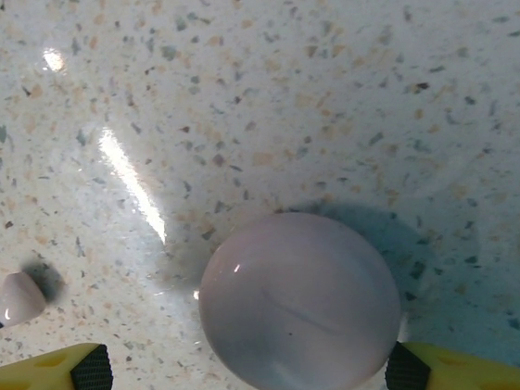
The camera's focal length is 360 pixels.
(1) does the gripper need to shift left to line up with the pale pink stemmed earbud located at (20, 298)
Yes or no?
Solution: Yes.
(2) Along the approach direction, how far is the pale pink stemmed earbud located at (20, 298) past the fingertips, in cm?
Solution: Around 2.3 centimetres.
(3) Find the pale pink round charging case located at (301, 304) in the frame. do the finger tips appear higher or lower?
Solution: Lower.
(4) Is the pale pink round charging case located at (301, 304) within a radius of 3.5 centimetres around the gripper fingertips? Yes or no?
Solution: Yes.
